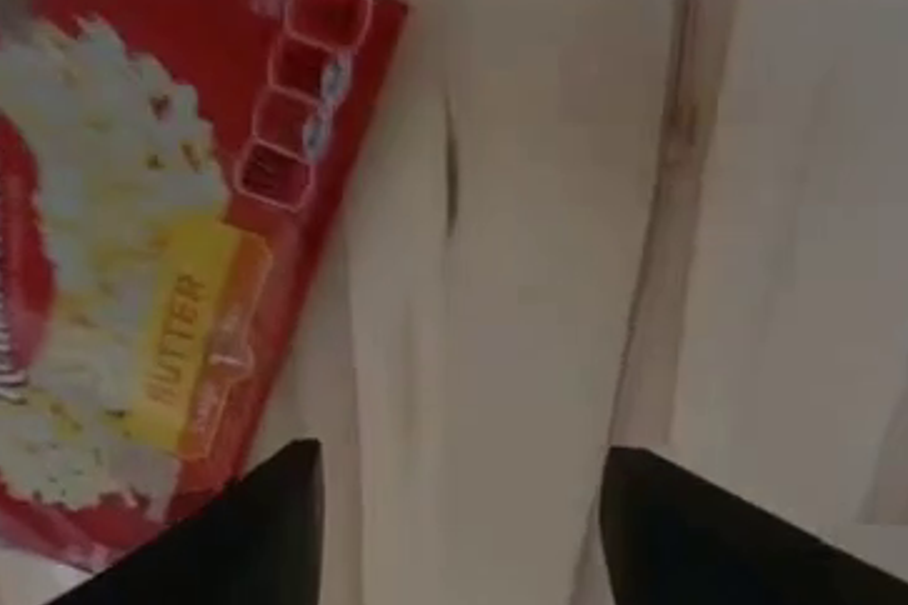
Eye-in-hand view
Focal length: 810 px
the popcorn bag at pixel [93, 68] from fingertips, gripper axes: left by 66 millimetres / up by 52 millimetres / forward by 57 millimetres
